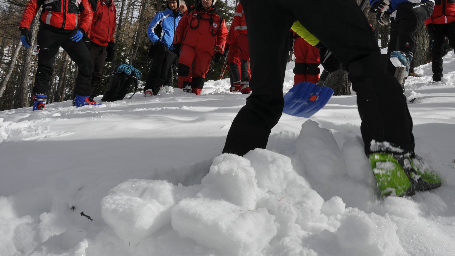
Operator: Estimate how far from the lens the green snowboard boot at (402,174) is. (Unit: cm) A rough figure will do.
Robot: 134 cm
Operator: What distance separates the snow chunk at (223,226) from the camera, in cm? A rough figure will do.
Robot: 116 cm
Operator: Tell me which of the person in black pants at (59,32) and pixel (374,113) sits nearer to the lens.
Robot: pixel (374,113)
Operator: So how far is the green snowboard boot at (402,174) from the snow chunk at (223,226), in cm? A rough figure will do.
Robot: 63 cm
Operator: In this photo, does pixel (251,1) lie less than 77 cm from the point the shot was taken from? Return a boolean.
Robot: false
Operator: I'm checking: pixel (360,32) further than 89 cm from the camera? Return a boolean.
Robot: true
